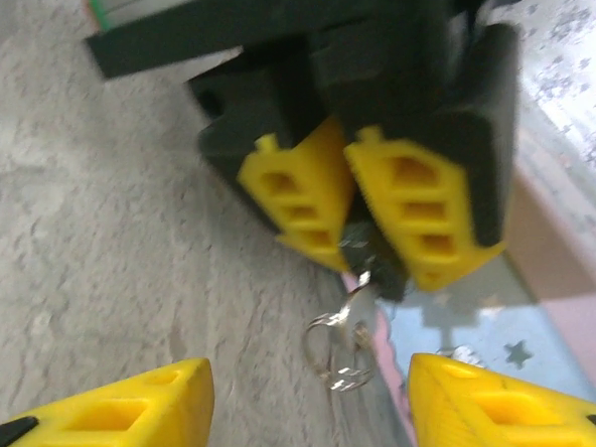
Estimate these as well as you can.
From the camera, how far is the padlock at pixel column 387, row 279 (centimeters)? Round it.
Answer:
10 cm.
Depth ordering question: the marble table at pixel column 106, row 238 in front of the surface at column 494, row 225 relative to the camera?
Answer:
No.
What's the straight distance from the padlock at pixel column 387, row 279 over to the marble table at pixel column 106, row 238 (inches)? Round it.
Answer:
4 in.
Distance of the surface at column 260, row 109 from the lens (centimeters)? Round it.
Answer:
7 cm.
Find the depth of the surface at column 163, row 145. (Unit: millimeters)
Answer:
165 mm.
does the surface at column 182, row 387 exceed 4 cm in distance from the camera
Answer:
Yes.
